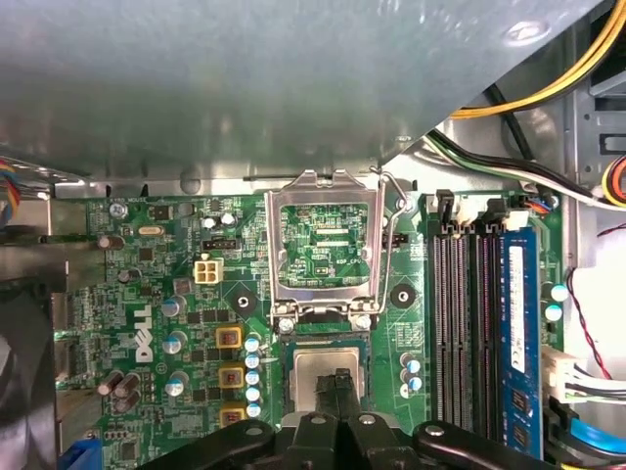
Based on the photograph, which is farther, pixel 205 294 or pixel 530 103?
pixel 205 294

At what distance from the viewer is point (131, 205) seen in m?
0.18

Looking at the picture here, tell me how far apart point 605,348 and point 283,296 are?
0.17m

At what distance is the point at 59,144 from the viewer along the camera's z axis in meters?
0.11

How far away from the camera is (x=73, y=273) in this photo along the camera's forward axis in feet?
0.50

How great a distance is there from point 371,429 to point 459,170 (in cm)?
13.8

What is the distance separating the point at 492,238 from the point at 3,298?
7.34 inches

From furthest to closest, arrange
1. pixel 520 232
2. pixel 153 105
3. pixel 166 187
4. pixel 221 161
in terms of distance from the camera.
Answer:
pixel 166 187, pixel 520 232, pixel 221 161, pixel 153 105

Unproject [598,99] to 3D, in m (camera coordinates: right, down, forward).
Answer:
(0.144, -0.071, 0.194)

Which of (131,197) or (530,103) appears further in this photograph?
(131,197)

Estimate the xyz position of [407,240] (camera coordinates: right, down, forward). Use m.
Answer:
(0.042, 0.000, 0.174)

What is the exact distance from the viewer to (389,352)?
185 mm

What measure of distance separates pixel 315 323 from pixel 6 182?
0.13m

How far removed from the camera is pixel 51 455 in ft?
0.41

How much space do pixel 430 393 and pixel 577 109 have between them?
160 mm

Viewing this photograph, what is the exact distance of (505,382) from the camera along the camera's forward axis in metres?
0.18

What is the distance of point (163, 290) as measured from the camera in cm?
17.8

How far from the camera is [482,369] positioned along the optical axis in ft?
0.59

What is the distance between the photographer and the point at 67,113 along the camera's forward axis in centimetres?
8.4

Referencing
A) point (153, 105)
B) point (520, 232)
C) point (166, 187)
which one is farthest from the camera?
point (166, 187)

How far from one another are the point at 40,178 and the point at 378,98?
0.521 feet

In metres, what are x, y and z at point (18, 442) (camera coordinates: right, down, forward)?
(-0.094, 0.065, 0.122)

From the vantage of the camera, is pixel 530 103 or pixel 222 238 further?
pixel 222 238
